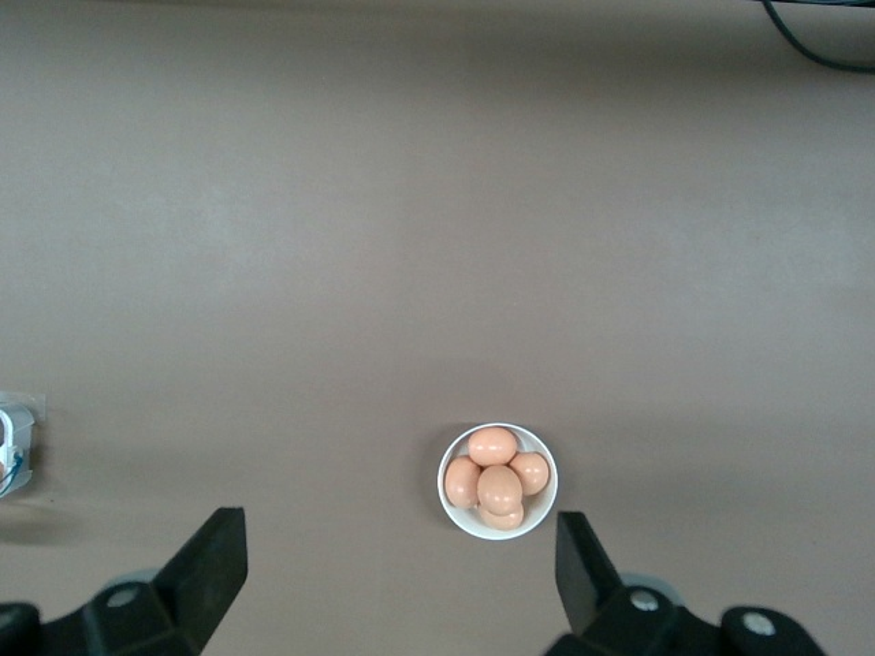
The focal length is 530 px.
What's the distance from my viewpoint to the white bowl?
approximately 53.6 centimeters

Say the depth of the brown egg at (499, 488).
approximately 50.2 centimeters

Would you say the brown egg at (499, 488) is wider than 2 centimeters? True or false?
true

